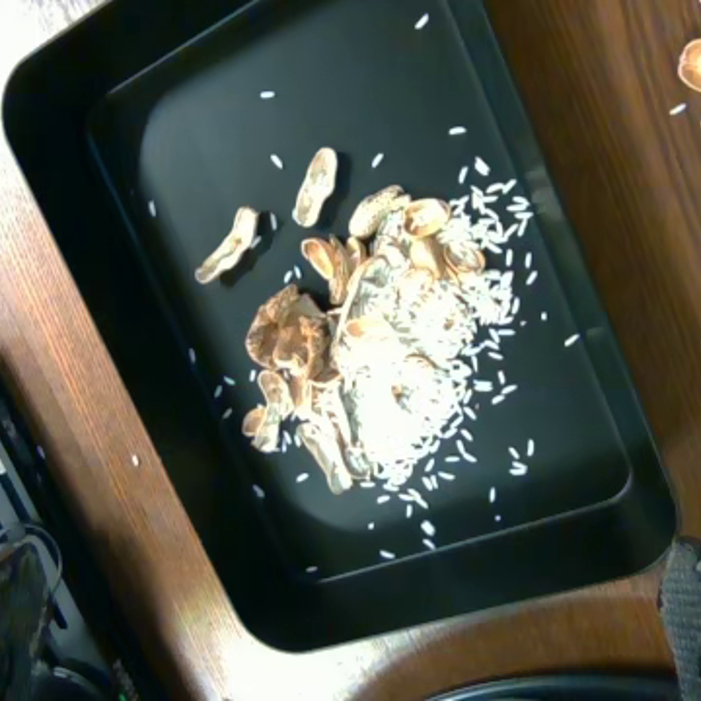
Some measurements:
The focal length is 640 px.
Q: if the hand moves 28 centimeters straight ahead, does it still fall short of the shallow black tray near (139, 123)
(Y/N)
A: N
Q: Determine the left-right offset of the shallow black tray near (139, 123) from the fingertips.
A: left: 4 inches
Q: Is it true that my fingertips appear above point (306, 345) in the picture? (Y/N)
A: N
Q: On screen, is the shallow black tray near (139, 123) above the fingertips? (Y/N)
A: Y
